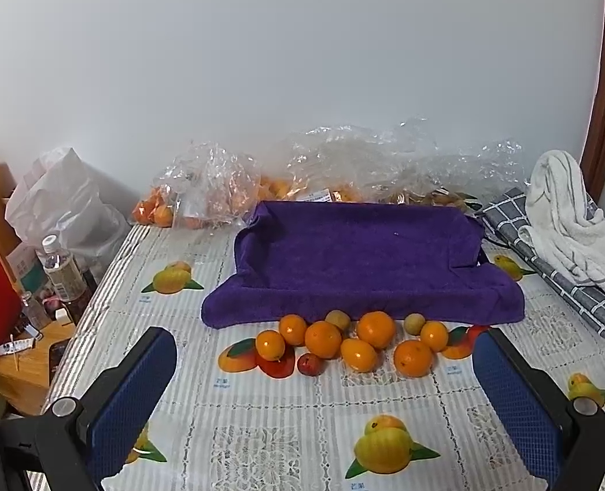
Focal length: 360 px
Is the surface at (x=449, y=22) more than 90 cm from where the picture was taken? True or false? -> False.
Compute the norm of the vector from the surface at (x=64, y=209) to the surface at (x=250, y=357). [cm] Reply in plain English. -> The direct distance between the surface at (x=64, y=209) and the surface at (x=250, y=357) works out to 44.9 cm.
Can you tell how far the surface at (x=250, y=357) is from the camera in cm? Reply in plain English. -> From the viewpoint of this photo, the surface at (x=250, y=357) is 36.9 cm away.
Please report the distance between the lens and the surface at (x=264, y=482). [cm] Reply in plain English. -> From where the picture was taken, the surface at (x=264, y=482) is about 25.4 cm away.
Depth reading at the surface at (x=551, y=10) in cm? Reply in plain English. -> In this image, the depth of the surface at (x=551, y=10) is roughly 45.0 cm.
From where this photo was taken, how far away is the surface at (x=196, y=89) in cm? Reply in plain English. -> The photo places the surface at (x=196, y=89) at a depth of 58.2 cm.
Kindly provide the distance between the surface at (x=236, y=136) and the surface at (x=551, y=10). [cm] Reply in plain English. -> The 3D distance between the surface at (x=236, y=136) and the surface at (x=551, y=10) comes to 68.2 cm.
